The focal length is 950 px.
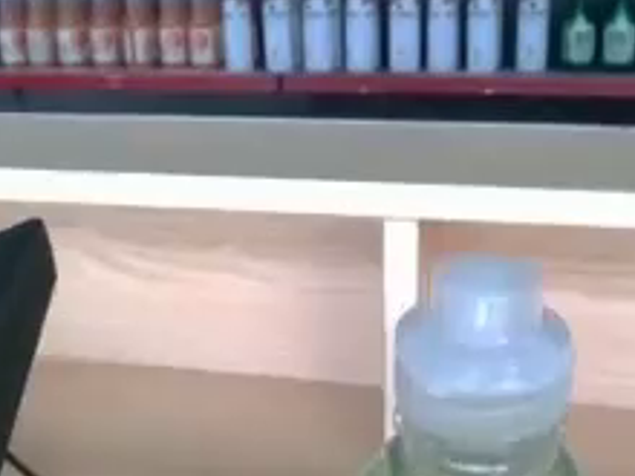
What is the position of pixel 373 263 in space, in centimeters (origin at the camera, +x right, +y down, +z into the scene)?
(3.5, 1.7, 56.3)

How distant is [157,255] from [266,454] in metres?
0.151

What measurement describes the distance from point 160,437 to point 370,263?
0.525ft

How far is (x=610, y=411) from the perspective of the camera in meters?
0.546

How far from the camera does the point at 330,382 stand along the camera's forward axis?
1.960ft

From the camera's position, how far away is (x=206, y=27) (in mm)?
2087

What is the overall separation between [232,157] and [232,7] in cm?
160.4

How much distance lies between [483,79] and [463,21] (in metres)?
0.137

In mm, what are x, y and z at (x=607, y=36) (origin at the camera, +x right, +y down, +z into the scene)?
(600, -413, 1942)

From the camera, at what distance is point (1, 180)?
0.513 m

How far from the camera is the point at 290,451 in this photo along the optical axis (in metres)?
0.530

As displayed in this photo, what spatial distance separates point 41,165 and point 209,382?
0.590ft

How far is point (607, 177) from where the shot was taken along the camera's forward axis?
0.442 metres

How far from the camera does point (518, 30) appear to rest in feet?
6.602

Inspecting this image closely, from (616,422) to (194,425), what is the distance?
246 mm

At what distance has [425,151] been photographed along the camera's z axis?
1.622ft

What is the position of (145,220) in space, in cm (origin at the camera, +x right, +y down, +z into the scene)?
(-10.5, -1.0, 59.5)

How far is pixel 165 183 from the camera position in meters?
0.479
